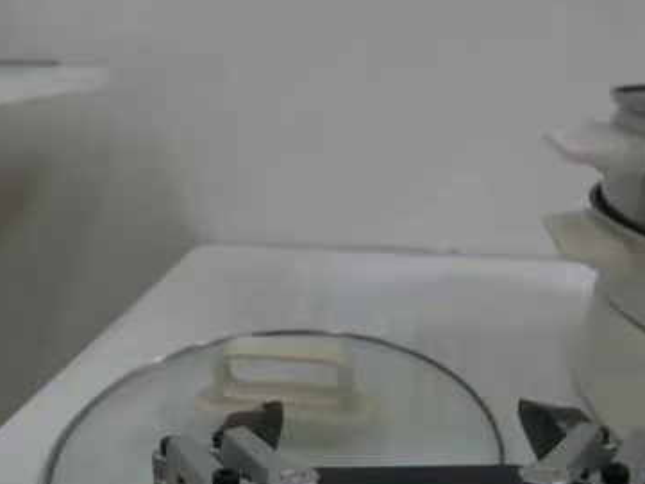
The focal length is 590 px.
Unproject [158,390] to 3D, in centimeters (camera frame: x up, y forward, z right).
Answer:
(-11.0, 44.2, -12.1)

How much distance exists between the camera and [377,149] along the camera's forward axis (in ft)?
2.25

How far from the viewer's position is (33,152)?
29.78 inches

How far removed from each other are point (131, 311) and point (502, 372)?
1.142 ft

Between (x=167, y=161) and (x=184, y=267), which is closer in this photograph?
(x=184, y=267)

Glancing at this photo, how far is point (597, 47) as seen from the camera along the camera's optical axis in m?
0.61

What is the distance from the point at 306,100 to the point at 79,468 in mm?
458

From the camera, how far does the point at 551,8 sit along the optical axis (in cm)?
60.9

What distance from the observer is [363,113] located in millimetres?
678

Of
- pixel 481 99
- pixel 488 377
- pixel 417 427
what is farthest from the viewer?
pixel 481 99

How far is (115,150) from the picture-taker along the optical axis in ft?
2.43

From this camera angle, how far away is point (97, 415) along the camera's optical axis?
41.5 cm

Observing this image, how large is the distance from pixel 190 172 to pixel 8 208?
250 millimetres

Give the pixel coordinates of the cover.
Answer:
[154,431]

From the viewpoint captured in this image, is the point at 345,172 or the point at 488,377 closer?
the point at 488,377

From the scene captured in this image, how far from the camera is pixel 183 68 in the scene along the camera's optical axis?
69.6 cm

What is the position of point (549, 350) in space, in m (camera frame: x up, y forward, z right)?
(-0.094, 0.486, 0.195)

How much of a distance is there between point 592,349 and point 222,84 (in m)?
0.50
